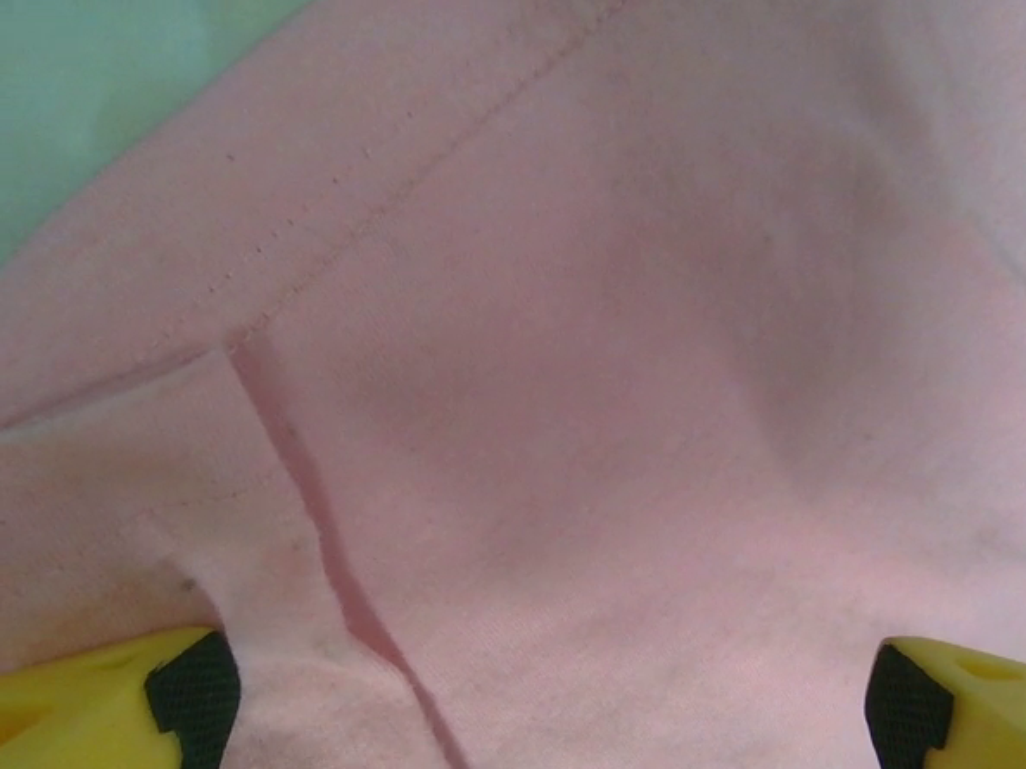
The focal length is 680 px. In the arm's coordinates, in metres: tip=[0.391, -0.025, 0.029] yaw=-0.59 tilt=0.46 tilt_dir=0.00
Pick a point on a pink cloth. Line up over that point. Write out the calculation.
Pink cloth: pixel (565, 368)
Going straight down, the gripper lands at: (507, 614)
Error right in the picture ≈ 0.009 m
Error up in the picture ≈ 0.040 m
Picture right, in the arm's axes = (cos(yaw), sin(yaw)) = (cos(-0.59), sin(-0.59)) = (0.831, -0.556)
Picture up, in the arm's axes = (-sin(yaw), cos(yaw)) = (0.556, 0.831)
Move = error right × picture right + error up × picture up = 0.009 × (0.831, -0.556) + 0.040 × (0.556, 0.831) = (0.030, 0.028) m
New position = tip + move = (0.391, -0.025) + (0.030, 0.028) = (0.421, 0.003) m
Distance to move = √(0.030² + 0.028²) = 0.041 m
Lined up before the move (within 0.02 m)? 0.041 ≥ 0.02, so no
